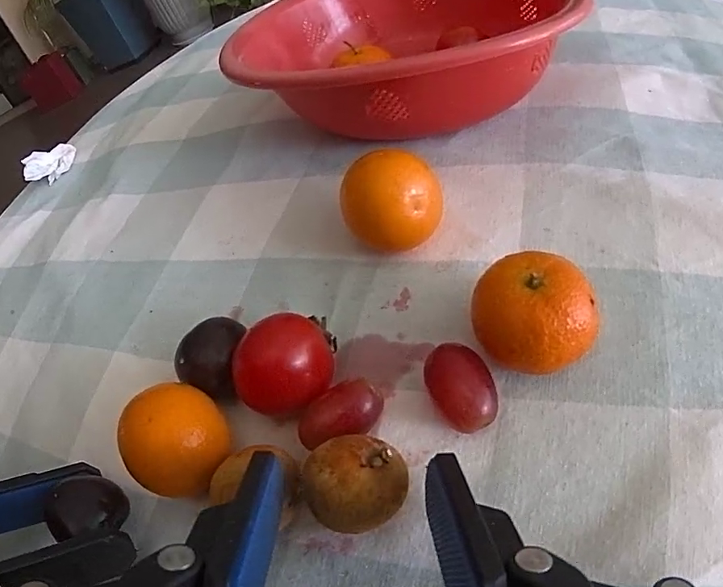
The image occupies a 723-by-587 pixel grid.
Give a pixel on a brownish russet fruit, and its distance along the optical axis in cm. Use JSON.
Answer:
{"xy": [355, 482], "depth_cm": 11.5}

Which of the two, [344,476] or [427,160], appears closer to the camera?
[344,476]

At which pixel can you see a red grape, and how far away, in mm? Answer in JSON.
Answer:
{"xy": [340, 414], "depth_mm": 139}

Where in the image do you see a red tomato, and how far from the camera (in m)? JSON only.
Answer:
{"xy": [284, 361], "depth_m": 0.144}

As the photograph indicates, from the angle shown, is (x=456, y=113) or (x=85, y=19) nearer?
(x=456, y=113)

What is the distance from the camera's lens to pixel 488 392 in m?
0.13

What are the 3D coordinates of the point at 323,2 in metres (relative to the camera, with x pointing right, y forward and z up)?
(-0.024, 0.287, 0.194)

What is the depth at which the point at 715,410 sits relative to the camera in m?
0.12

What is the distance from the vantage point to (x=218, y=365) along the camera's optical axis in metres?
0.16

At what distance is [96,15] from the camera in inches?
76.45

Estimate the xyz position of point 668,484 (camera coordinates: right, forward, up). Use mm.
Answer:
(86, 110, -50)

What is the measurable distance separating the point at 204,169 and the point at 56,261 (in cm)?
11.0

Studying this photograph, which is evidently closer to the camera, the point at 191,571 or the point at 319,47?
the point at 191,571

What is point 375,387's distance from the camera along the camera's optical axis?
15.7cm

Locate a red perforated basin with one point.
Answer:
(319,93)

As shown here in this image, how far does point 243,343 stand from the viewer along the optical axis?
0.494 ft

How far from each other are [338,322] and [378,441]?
61 mm

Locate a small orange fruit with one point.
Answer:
(361, 55)

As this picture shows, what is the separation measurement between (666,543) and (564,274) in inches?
3.16

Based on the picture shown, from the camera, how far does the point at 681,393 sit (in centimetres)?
12.5

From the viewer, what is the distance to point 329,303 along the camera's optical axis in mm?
184

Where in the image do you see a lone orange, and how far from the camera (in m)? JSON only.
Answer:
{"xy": [391, 198], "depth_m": 0.169}

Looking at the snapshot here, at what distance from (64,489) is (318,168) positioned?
18.2 cm
